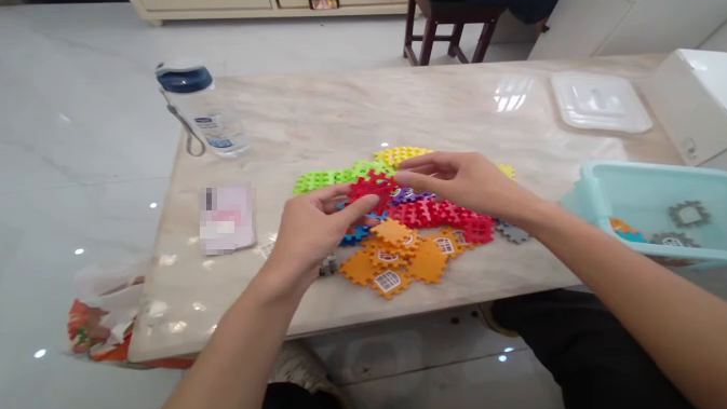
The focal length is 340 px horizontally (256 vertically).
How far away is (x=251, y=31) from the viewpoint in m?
1.604

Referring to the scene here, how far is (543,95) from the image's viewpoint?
2.387 ft

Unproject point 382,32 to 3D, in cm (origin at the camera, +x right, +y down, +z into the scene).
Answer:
(9.6, -111.8, 156.2)

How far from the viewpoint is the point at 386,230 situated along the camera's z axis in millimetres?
510

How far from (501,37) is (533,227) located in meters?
1.519

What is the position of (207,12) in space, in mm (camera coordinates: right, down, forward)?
(-729, -1193, 1555)

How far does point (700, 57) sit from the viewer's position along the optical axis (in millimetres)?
600

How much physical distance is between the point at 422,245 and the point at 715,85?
2.249ft

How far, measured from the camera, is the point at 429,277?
1.609 ft

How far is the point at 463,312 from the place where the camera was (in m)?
0.902

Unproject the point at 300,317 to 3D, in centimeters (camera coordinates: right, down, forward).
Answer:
(-7.7, 18.8, 47.2)

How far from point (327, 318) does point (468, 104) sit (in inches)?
24.01

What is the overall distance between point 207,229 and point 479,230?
410 mm

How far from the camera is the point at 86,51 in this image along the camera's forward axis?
1578 millimetres

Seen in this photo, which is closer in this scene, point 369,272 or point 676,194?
point 369,272

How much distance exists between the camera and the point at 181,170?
616mm

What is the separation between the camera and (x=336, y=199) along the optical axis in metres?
0.396

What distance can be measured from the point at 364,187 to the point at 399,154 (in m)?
0.259

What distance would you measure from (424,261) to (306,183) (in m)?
0.249
